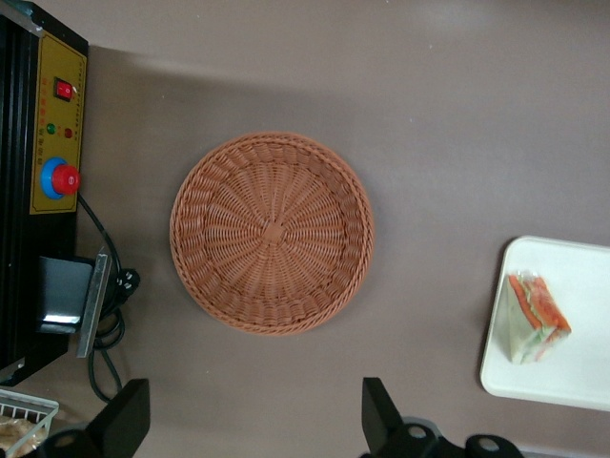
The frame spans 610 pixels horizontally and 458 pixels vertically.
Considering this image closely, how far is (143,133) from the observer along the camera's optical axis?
1.852 feet

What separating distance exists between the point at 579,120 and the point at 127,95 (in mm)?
695

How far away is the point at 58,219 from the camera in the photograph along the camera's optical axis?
0.525 meters

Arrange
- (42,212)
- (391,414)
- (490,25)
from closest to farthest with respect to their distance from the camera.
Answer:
(391,414), (42,212), (490,25)

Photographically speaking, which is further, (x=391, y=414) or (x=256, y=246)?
(x=256, y=246)

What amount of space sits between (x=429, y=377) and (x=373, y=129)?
41.2cm

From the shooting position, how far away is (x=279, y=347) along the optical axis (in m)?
0.600

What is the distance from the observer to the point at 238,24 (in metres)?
0.552

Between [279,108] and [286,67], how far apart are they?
0.062 meters

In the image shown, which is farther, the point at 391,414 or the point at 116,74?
the point at 116,74

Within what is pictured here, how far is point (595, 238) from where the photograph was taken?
58.8 centimetres

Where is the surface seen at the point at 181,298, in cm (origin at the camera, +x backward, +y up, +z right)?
(-59.1, -10.3, -20.2)

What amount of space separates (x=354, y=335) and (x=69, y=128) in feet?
1.715

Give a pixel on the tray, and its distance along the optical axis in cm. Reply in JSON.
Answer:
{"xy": [272, 232], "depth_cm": 56.5}

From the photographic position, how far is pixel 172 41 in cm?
55.3

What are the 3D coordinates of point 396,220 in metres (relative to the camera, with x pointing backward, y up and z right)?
(-0.582, 0.020, 0.140)

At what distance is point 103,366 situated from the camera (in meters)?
0.602

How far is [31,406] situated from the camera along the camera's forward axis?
596mm
